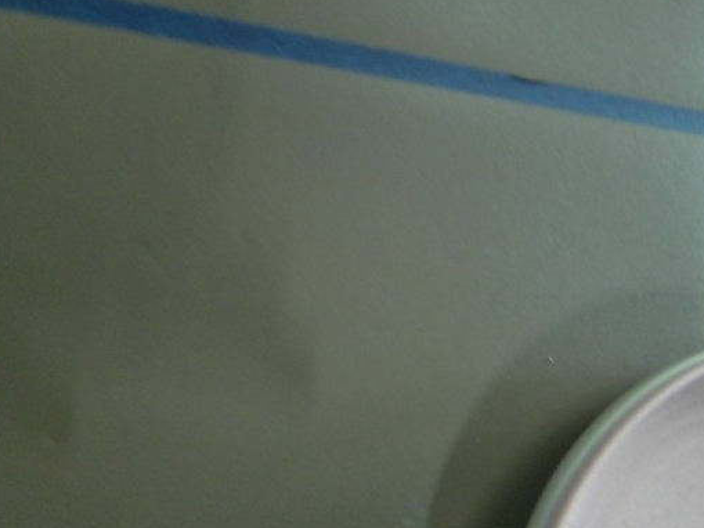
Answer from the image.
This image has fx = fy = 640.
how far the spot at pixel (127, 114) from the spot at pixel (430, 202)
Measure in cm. Around 11.1 centimetres.
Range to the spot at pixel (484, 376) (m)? Around 0.244 metres.
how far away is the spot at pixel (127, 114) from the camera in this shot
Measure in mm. Around 220 millimetres.
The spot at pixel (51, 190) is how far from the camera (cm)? Around 21.4 centimetres.
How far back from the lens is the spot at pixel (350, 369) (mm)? Around 231 millimetres.
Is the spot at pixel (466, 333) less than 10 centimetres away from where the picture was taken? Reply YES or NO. NO.
